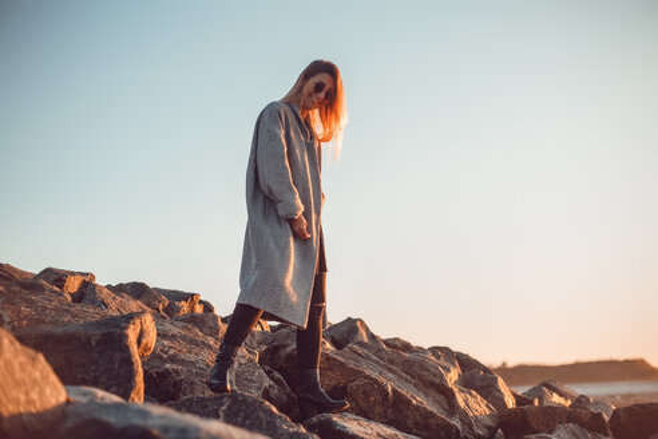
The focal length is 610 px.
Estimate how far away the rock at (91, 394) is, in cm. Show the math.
Endpoints: (68, 398), (122, 398)
True size ≈ 19.8 cm
Apparent size = 122 - 68 = 54 px
Depth = focal length × true size / apparent size = 610 × 19.8 / 54 = 223.7 cm
